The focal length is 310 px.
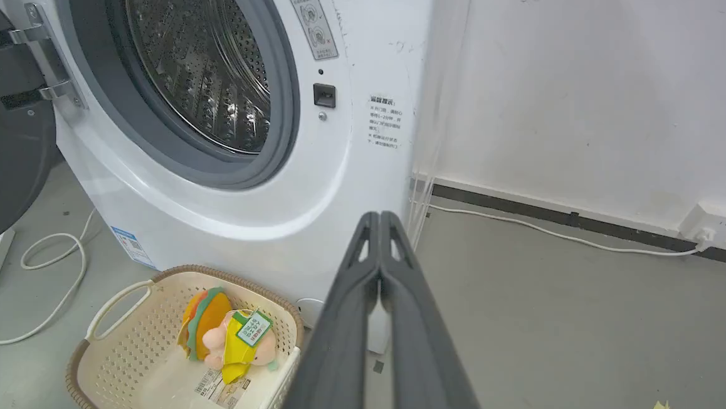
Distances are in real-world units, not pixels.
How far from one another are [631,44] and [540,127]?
229 mm

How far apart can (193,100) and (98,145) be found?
0.165m

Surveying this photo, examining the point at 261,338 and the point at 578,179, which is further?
the point at 578,179

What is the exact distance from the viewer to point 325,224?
39.1 centimetres

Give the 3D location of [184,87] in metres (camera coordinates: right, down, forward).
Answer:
(-0.318, -0.208, 0.547)

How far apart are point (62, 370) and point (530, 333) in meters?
0.914

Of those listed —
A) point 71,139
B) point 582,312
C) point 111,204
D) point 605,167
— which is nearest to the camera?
point 71,139

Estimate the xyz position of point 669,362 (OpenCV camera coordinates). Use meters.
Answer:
(0.612, 0.315, 0.567)

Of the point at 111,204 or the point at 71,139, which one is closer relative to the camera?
the point at 71,139

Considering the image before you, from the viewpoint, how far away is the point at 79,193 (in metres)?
0.959

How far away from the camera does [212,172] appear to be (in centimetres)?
45.2

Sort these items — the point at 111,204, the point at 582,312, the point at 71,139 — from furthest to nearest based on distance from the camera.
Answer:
the point at 582,312 > the point at 111,204 > the point at 71,139

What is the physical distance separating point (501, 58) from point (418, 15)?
0.561m

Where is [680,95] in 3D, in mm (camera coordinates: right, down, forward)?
(659, -226, 591)

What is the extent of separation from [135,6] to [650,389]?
3.546 ft

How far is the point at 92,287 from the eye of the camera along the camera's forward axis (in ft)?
2.304

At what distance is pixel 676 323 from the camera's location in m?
0.626

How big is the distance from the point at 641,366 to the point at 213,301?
0.808 metres

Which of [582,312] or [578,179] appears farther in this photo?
[578,179]

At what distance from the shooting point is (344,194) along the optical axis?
1.146 feet

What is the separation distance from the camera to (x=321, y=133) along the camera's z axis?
1.101 feet

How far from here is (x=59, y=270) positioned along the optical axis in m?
0.737

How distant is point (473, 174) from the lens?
0.869m
